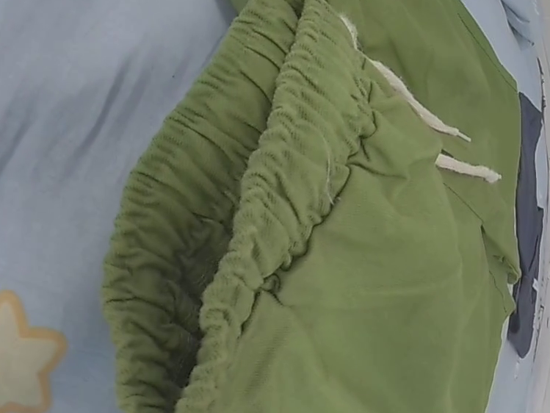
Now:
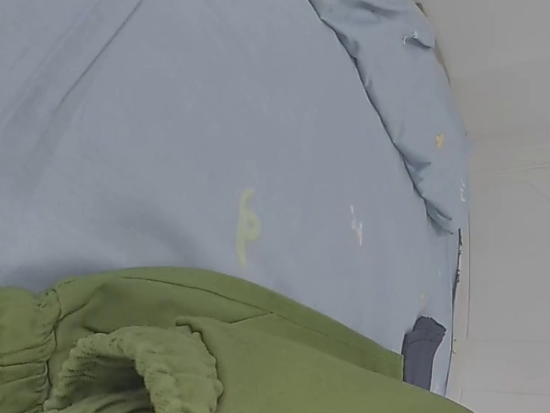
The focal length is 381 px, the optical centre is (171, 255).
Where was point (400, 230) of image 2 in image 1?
[486, 2]
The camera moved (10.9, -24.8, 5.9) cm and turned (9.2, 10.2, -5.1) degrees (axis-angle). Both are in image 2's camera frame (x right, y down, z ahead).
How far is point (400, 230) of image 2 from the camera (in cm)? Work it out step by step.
Match in image 1: (486, 2)
Lens distortion: too large to triangulate
Estimated depth ≈ 51.7 cm
